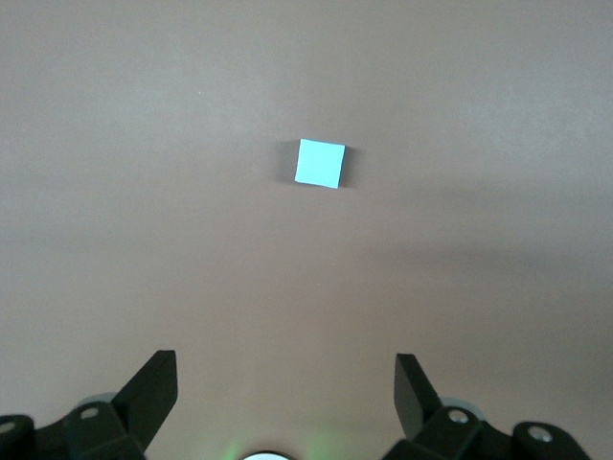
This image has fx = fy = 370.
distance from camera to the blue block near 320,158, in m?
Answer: 0.503 m
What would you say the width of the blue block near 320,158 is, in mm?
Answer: 59 mm
